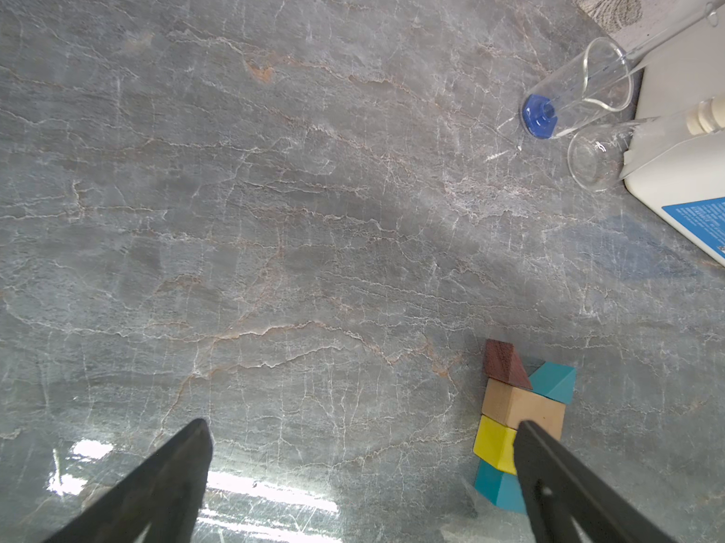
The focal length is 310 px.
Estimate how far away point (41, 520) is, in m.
0.17
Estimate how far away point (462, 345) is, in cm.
26.7
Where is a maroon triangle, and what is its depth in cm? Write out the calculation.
Pixel: (505, 369)
Edges: (504, 382), (513, 346)
Span in the image = sqrt((513 - 504)^2 + (382 - 346)^2) = 37 px
Real span: about 2.8 cm
Distance = focal length * real span / span in the image = 310 * 2.8 / 37 = 23.5 cm
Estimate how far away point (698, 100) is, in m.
0.31
